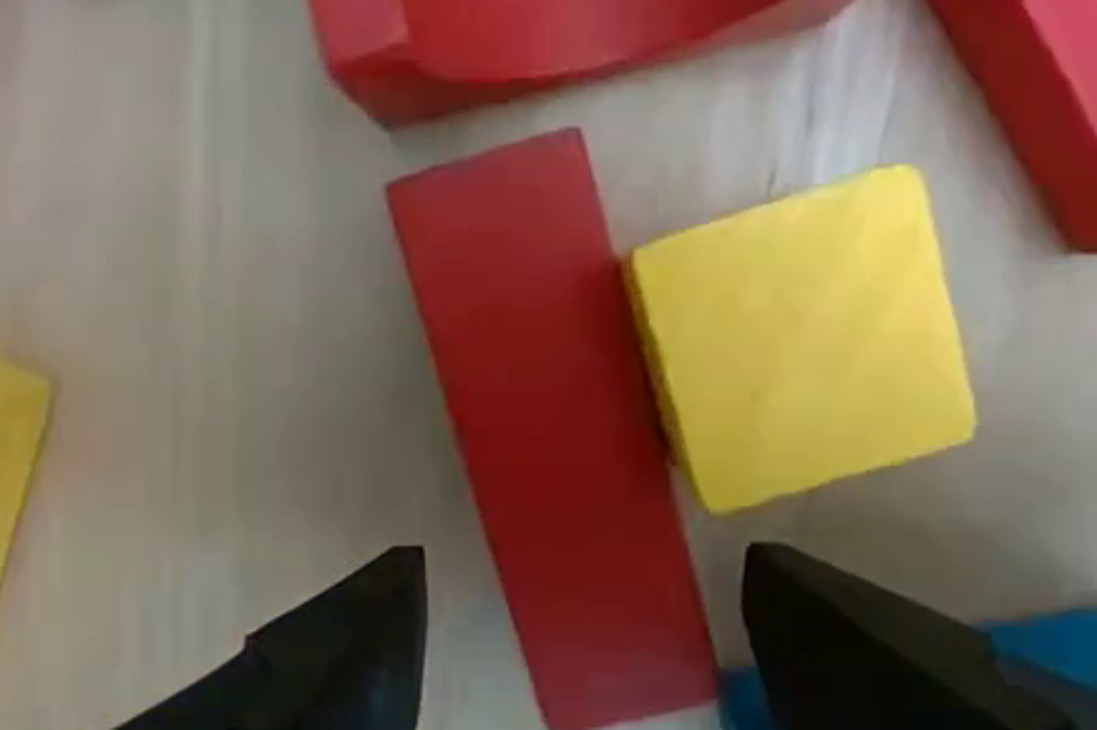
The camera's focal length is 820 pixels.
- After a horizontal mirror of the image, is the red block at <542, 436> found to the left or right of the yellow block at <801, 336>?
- right
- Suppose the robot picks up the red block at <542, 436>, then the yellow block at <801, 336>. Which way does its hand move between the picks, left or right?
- right
